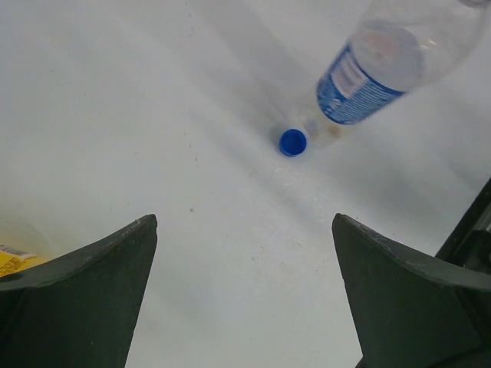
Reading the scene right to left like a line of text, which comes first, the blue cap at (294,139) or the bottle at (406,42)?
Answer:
The bottle
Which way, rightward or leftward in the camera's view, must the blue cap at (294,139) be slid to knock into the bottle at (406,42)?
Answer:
Rightward
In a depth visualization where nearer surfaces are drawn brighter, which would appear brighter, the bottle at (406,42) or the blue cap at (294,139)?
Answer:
The bottle
